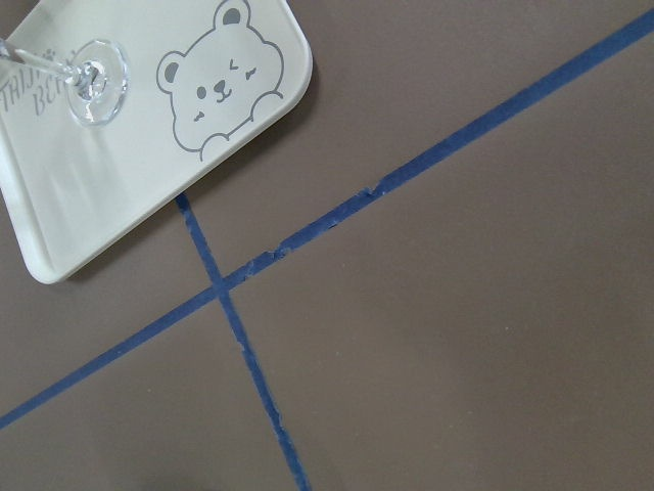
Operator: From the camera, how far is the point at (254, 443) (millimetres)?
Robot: 328 mm
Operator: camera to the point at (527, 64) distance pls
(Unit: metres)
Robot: 0.256 m
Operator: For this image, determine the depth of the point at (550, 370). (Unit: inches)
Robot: 9.9 in
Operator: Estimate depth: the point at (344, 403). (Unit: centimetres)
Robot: 30.0 cm
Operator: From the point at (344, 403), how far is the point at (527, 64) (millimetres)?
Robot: 225 mm
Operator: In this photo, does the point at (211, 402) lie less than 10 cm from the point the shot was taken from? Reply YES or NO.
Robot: NO
